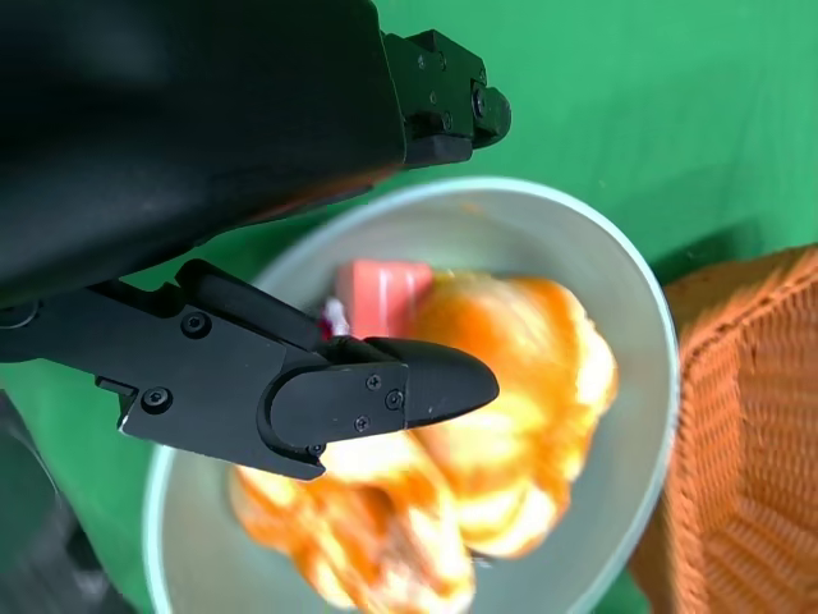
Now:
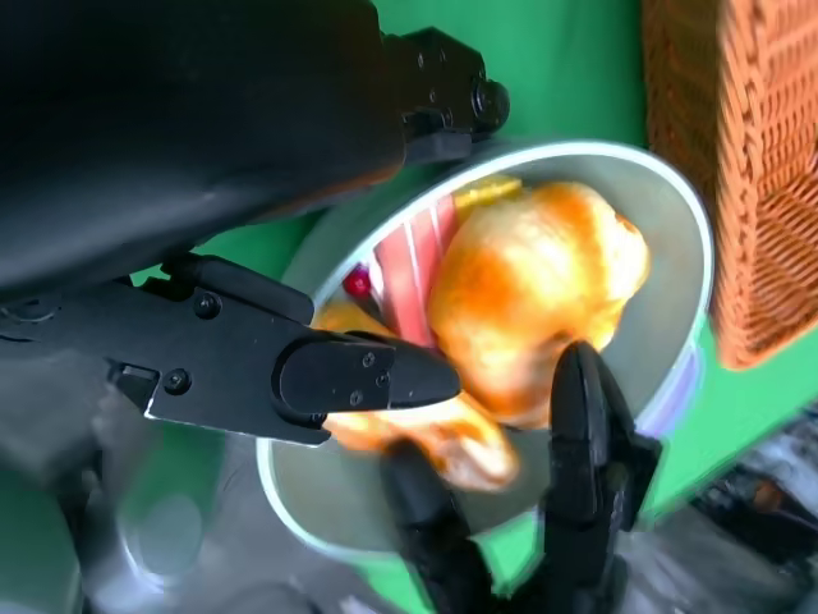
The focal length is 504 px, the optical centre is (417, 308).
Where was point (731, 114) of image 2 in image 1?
[674, 525]
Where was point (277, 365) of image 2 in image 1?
on the gripper
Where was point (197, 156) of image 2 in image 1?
on the gripper
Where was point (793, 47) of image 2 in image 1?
[712, 429]
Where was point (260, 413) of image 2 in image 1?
on the gripper
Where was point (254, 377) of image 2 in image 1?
on the gripper
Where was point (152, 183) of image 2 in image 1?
on the gripper
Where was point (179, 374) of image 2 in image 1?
on the gripper
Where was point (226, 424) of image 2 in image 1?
on the gripper
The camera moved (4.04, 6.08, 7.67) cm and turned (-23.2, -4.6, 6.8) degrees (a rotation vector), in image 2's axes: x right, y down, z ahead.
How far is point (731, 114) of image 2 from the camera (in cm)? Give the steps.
Same point in image 1: (674, 525)
Lens distortion: small
Without the rotation = (674, 525) rotated by (23.2, 4.6, -6.8) degrees = (718, 281)
Disparity in y = 281 - 114 = 167 px
Pixels from centre = 281 - 308 = -27 px
Depth = (focal length * move down - pixels from centre * move ahead) / disparity = (504 * 6.08 - (-27) * 7.67) / 167 = (3064.32 - (-207.09)) / 167 = 3271.41 / 167 = 19.6 cm
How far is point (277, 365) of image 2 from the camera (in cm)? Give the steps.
Same point in image 1: it moves with the camera, so can't triangulate
Estimated depth ≈ 11.1 cm
